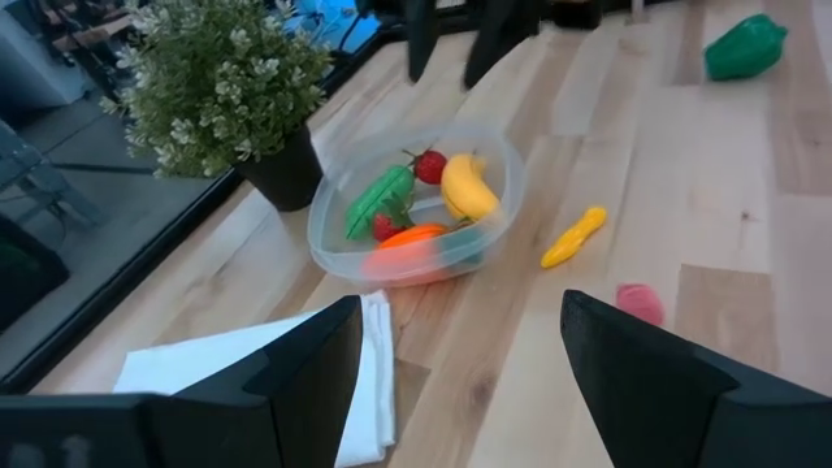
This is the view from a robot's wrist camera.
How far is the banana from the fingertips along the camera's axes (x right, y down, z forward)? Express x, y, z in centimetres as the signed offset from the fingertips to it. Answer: [3.0, -5.9, 22.8]
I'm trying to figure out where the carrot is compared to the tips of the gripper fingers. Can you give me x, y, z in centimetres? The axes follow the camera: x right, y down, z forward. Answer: [-1.4, -2.1, 19.9]
